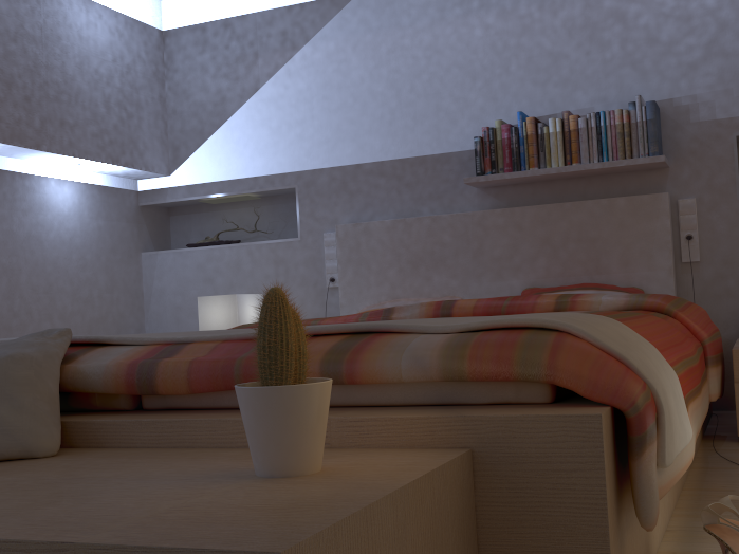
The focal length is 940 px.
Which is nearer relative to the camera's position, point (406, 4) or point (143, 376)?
point (143, 376)

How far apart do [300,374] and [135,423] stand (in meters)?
0.50

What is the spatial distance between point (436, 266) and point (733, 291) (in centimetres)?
137

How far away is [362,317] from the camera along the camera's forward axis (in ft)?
12.0

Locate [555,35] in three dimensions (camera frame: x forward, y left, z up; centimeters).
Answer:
(450, -89, 116)

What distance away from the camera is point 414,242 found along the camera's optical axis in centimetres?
465

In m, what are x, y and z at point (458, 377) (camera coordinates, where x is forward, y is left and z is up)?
(1.60, -0.15, -0.17)

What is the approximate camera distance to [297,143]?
503 cm

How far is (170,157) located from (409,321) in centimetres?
372

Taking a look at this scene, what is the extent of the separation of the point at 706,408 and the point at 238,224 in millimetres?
3303

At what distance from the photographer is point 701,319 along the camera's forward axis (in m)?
3.24

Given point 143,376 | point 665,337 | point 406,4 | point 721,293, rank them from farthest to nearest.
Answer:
point 406,4 > point 721,293 > point 665,337 > point 143,376

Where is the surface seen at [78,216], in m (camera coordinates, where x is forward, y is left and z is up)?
(4.94, 1.53, 0.32)

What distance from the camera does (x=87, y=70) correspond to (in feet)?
15.5

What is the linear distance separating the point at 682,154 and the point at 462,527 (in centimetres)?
325

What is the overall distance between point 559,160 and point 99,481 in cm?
327

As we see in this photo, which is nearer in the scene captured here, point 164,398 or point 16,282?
point 164,398

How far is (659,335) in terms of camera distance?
7.83ft

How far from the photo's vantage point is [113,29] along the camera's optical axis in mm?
4958

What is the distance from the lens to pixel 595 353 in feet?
5.11

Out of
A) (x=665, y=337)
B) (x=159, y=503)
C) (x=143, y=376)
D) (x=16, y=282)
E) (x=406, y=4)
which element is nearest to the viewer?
(x=159, y=503)

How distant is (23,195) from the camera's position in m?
4.58

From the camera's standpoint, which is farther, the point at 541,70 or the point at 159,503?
the point at 541,70
